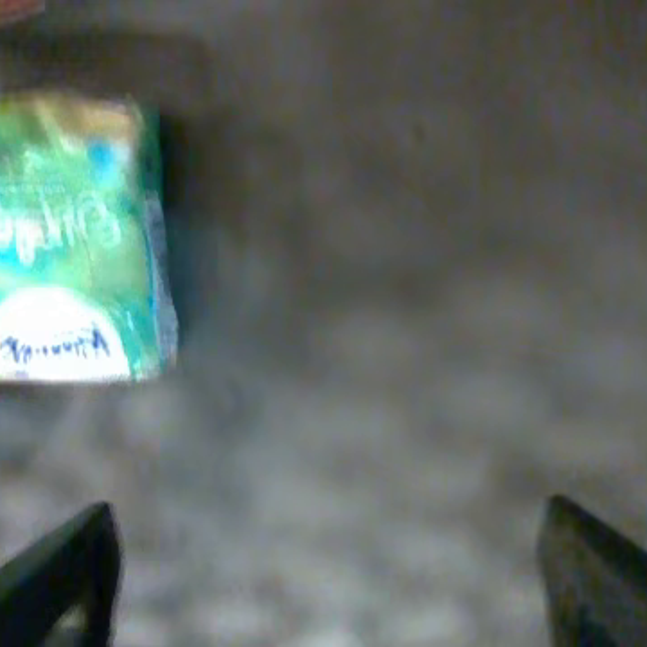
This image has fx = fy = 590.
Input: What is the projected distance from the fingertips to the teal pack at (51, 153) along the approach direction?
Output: 73 mm
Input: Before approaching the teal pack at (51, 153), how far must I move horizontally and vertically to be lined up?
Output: left 67 mm, up 48 mm
